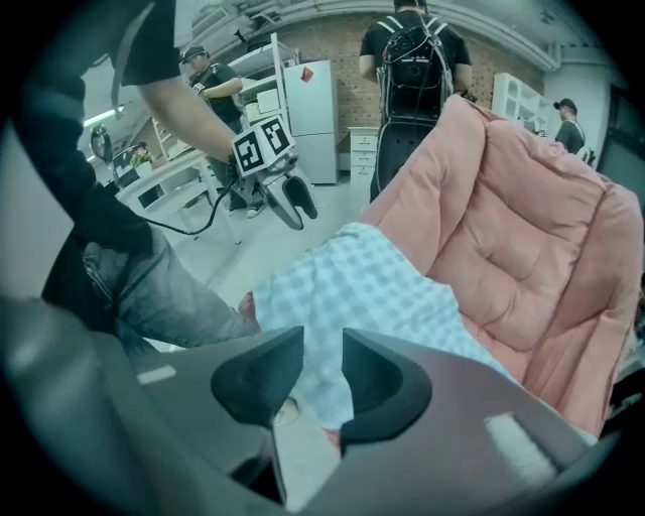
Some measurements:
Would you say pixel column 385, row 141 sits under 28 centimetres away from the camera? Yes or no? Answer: no
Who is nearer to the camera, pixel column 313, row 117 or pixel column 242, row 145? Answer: pixel column 242, row 145
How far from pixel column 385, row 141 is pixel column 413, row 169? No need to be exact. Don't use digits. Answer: fifty-seven centimetres
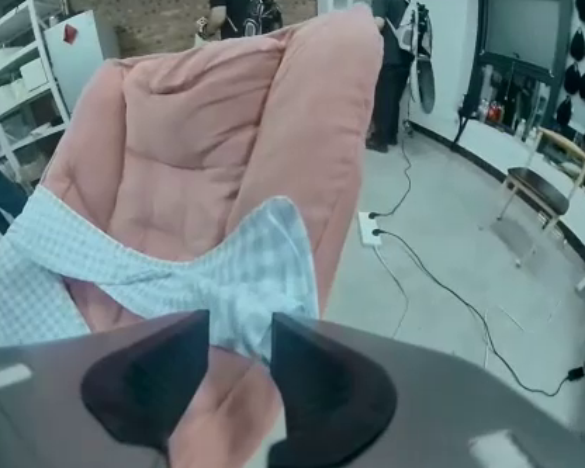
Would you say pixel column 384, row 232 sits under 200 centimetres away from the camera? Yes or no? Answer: yes
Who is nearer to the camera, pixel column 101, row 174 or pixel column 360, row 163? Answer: pixel column 360, row 163
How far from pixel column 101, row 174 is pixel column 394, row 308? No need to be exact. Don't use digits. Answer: one hundred eight centimetres
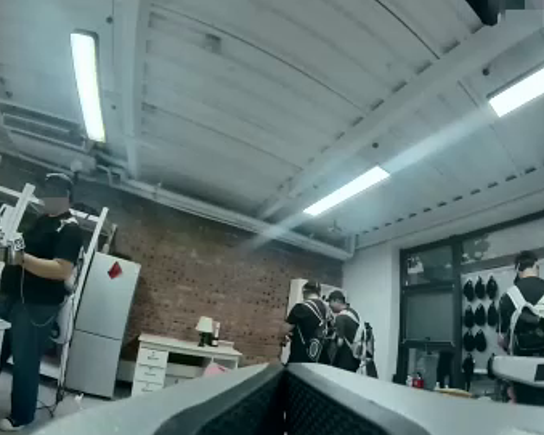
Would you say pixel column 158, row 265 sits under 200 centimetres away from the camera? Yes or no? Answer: no
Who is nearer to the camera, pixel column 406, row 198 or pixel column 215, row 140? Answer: pixel column 215, row 140
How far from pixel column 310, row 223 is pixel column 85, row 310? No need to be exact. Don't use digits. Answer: three hundred thirty-seven centimetres
